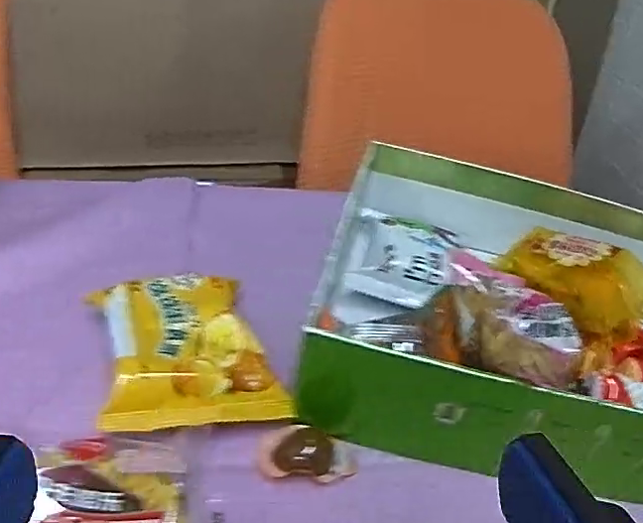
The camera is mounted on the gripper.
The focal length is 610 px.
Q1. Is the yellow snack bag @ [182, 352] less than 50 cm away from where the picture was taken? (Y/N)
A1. Y.

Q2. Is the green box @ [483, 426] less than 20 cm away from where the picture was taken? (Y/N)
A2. N.

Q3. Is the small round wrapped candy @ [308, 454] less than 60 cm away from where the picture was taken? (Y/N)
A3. Y.

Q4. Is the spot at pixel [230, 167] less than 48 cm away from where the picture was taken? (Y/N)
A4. N.

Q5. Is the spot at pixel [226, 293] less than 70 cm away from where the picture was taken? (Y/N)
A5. Y.

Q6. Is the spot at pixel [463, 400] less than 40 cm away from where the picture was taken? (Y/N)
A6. Y.

